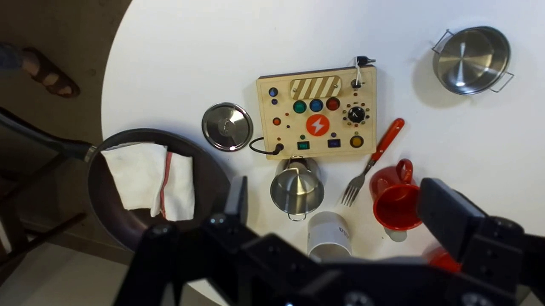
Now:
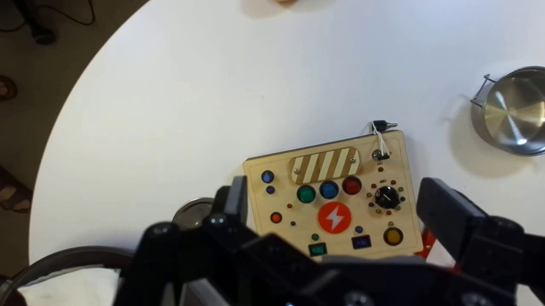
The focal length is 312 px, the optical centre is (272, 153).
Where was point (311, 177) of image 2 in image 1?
[304, 95]
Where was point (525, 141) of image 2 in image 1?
[463, 84]
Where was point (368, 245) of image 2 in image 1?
[338, 145]
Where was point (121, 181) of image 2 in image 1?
[166, 84]
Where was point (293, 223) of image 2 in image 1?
[288, 126]
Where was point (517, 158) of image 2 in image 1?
[461, 95]
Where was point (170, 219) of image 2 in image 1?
[202, 116]
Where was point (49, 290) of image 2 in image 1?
[120, 155]
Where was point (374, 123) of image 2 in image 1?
[358, 58]
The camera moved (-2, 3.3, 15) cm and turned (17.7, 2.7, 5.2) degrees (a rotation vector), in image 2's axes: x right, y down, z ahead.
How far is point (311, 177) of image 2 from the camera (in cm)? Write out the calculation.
Match in image 1: (304, 95)
Lens distortion: small
Without the rotation = (304, 95) rotated by (-17.7, -2.7, -5.2) degrees = (288, 190)
Disparity in x = 288 − 311 = -23 px
Pixels from centre = 288 − 272 = 16 px
Depth = (focal length × move right − pixels from centre × move ahead) / disparity = (312 × (-2) − 16 × 15) / (-23) = (-624 − 240) / (-23) = -864 / (-23) = 37.6 cm
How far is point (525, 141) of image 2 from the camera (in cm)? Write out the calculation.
Match in image 1: (463, 84)
Lens distortion: small
Without the rotation = (463, 84) rotated by (-17.7, -2.7, -5.2) degrees = (436, 167)
Disparity in x = 436 − 525 = -89 px
Pixels from centre = 436 − 272 = 164 px
Depth = (focal length × move right − pixels from centre × move ahead) / disparity = (312 × (-2) − 164 × 15) / (-89) = (-624 − 2460) / (-89) = -3084 / (-89) = 34.7 cm
